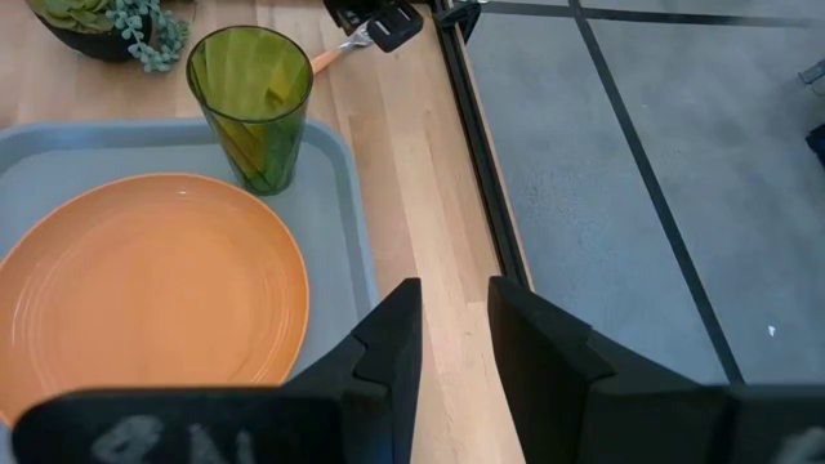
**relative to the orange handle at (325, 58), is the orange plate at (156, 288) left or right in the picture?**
left

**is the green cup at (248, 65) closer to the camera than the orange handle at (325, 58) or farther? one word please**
closer

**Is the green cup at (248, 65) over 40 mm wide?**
Yes

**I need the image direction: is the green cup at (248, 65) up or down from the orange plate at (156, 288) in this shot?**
up

